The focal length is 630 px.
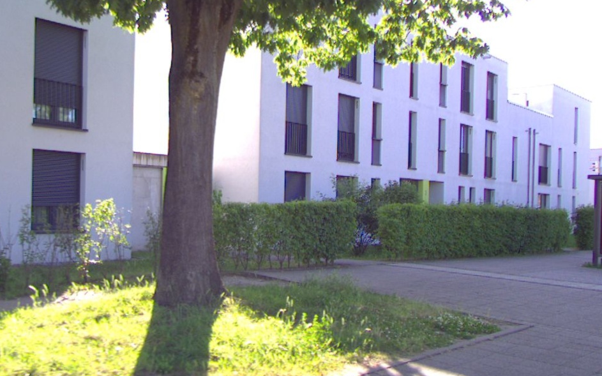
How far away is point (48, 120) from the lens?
45.5ft

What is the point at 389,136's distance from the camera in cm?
2589

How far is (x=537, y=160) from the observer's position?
39.2 meters

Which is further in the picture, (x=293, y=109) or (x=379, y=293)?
(x=293, y=109)

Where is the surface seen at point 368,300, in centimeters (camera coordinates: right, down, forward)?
(86, 143, 860)

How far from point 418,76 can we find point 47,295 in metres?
22.4

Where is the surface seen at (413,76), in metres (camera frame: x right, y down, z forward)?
(4.57, -4.44, 28.02)

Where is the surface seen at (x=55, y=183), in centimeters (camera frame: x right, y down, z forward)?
(-564, -11, 1395)

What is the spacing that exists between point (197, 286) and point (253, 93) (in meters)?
13.2

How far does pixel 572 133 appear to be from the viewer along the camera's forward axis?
146ft

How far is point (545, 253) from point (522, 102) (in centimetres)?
1873

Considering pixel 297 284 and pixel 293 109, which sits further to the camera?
pixel 293 109

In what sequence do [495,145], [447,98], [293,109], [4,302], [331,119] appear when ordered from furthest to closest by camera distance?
1. [495,145]
2. [447,98]
3. [331,119]
4. [293,109]
5. [4,302]

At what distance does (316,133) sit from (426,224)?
244 inches

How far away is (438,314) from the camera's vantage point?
8097mm

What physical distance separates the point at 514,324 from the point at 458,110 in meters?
23.7

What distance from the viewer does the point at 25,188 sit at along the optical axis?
13145mm

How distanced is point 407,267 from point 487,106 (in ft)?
71.3

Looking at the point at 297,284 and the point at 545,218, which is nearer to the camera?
the point at 297,284

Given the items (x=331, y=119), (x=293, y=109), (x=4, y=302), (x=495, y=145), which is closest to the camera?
(x=4, y=302)

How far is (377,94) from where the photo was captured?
2517 centimetres

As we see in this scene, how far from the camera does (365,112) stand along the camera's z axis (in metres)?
24.5

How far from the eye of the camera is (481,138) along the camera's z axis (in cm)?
3312
